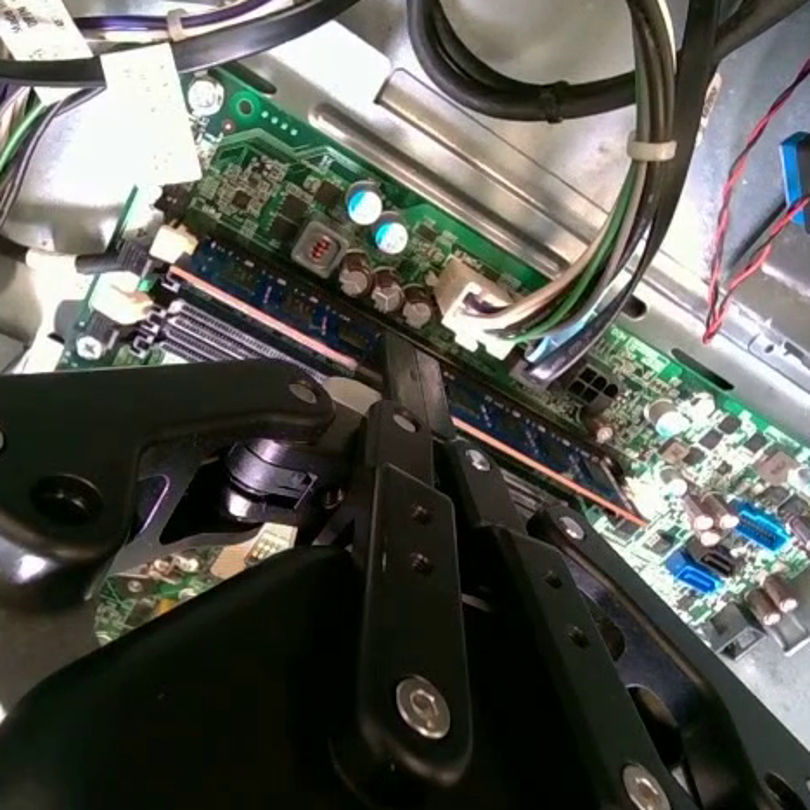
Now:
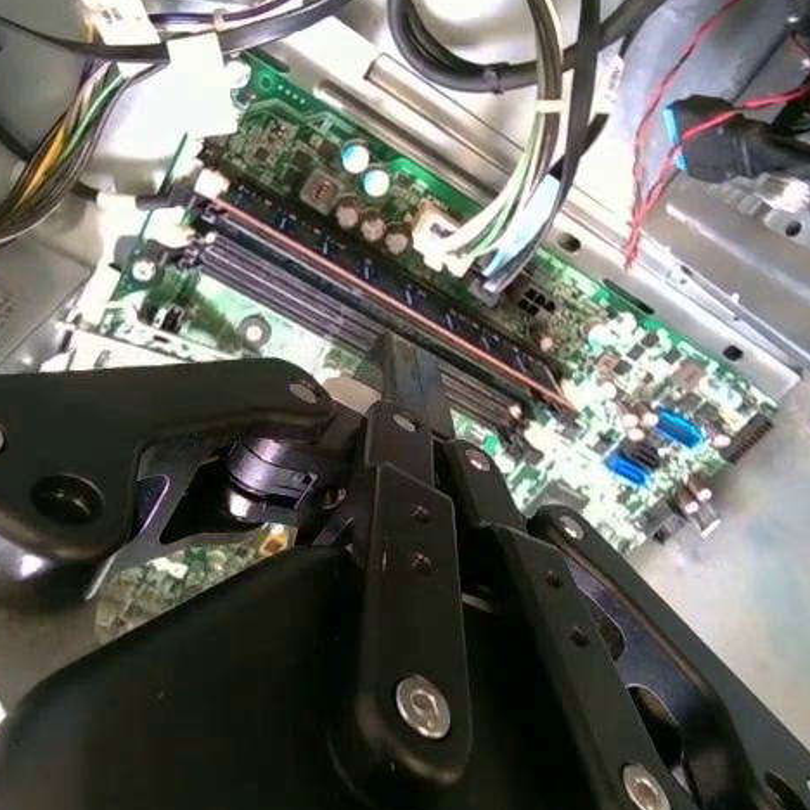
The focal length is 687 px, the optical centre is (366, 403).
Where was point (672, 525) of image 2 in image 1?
[746, 638]
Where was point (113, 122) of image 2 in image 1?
[42, 158]
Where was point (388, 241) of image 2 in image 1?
[407, 312]
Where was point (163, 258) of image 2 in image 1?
[112, 338]
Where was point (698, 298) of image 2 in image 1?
[786, 369]
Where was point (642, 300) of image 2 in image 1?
[719, 373]
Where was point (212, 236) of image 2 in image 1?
[177, 305]
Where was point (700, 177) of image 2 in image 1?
out of view
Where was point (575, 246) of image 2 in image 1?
[639, 310]
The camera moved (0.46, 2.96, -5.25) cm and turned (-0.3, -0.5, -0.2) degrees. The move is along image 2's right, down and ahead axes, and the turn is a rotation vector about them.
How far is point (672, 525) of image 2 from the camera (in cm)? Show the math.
Same point in image 1: (746, 638)
Lens distortion: small
Corrected for the turn = (746, 638) rotated by (0.3, 0.5, 0.2) degrees = (752, 636)
Shift in y = 636 - 525 = 111 px
Pixels from centre = 636 - 403 = 233 px
Depth = (focal length * move down - pixels from centre * move ahead) / shift = (687 * 2.96 - 233 * (-5.25)) / 111 = (2033.52 - (-1223.25)) / 111 = 3256.77 / 111 = 29.3 cm
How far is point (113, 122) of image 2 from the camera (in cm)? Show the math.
Same point in image 1: (42, 158)
Lens distortion: small
Corrected for the turn = (42, 158) rotated by (0.3, 0.5, 0.2) degrees = (50, 154)
Shift in x = 50 - 113 = -63 px
Pixels from centre = 50 - 366 = -316 px
Depth = (focal length * move right - pixels from centre * move ahead) / shift = (687 * 0.46 - (-316) * (-5.25)) / (-63) = (316.02 - 1659) / (-63) = -1342.98 / (-63) = 21.3 cm
